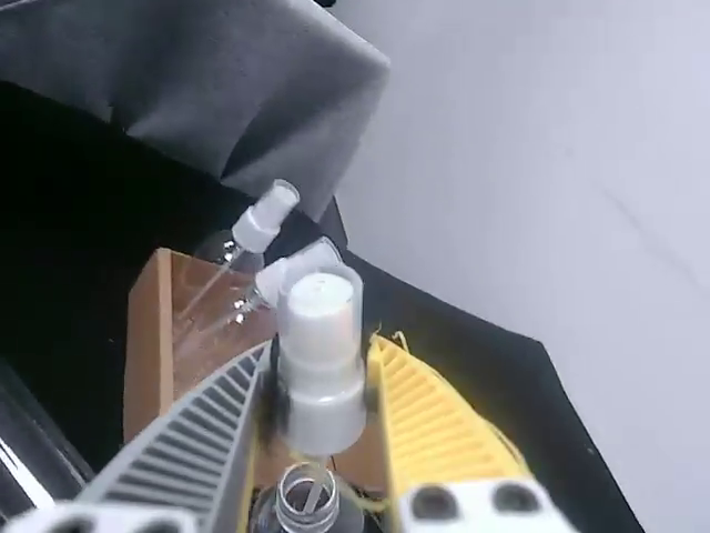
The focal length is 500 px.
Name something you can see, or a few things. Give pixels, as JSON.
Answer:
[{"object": "clear bottle", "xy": [306, 494]}]

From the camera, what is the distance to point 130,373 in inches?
11.98

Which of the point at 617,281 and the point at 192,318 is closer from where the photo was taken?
the point at 192,318

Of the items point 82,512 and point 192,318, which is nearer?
point 82,512

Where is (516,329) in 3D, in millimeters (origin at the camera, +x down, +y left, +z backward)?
(120, -301, -881)

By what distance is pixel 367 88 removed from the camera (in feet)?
1.442

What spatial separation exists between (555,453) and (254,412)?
590 mm

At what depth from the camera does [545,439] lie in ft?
1.975

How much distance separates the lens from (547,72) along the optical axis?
929mm

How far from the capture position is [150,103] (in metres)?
0.442

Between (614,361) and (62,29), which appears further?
(614,361)

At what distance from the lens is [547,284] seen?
2.800 ft

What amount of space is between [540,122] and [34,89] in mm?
803

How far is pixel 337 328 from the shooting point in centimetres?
11.3

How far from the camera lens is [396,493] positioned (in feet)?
0.271

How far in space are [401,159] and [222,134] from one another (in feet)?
2.684

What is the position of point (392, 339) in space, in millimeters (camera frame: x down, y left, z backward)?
(84, -51, -534)

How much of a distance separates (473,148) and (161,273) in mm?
864
